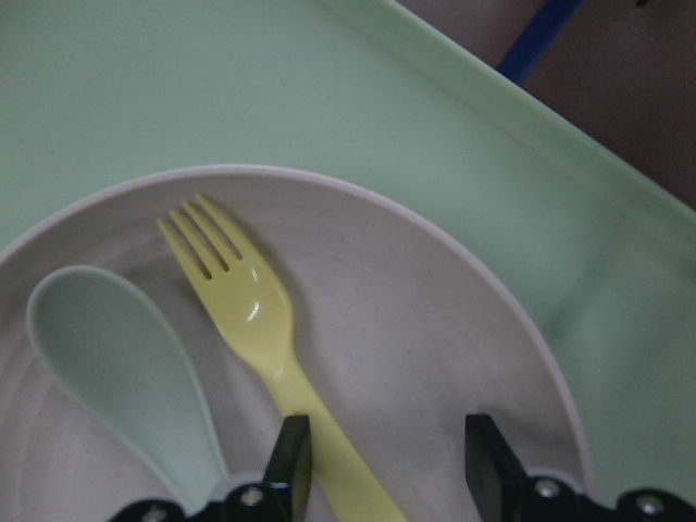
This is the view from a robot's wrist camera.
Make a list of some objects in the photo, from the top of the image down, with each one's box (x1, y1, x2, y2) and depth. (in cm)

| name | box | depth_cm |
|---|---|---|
| green tray | [0, 0, 696, 502] | 17.2 |
| blue strip | [497, 0, 582, 84] | 17.4 |
| beige plate | [0, 165, 591, 522] | 15.9 |
| yellow plastic fork | [158, 195, 406, 522] | 15.3 |
| light green spoon | [27, 266, 228, 513] | 15.7 |

